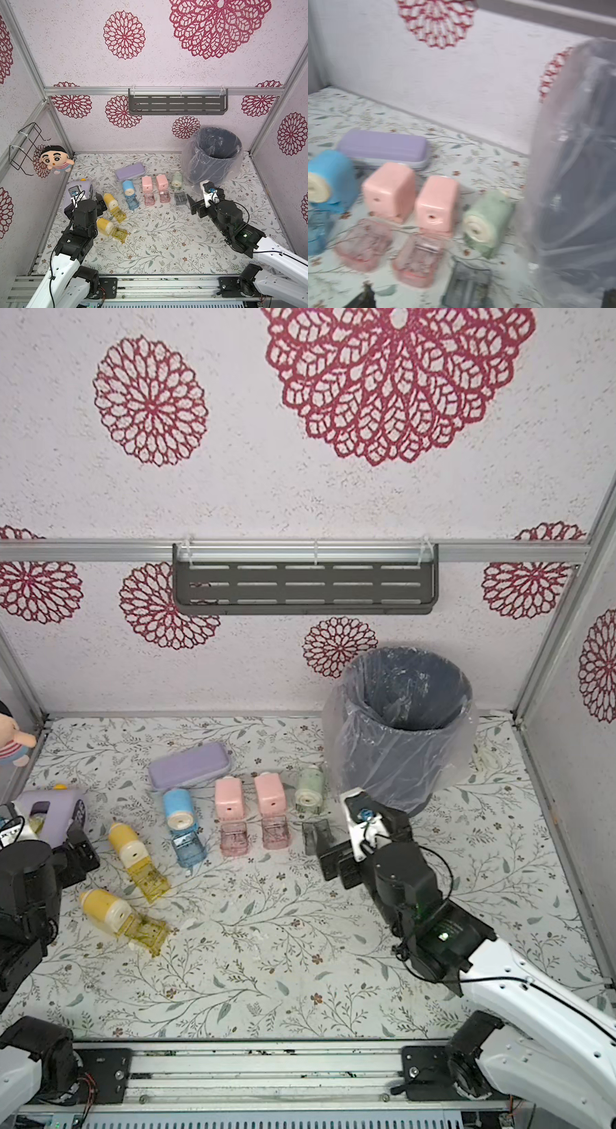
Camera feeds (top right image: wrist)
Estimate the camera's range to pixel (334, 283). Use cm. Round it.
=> 33 cm.
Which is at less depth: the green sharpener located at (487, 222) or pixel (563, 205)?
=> Pixel (563, 205).
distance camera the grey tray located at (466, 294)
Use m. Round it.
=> 0.32 m.
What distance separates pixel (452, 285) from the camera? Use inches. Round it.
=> 13 in.
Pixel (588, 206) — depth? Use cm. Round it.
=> 22 cm.
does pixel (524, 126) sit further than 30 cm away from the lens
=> Yes.
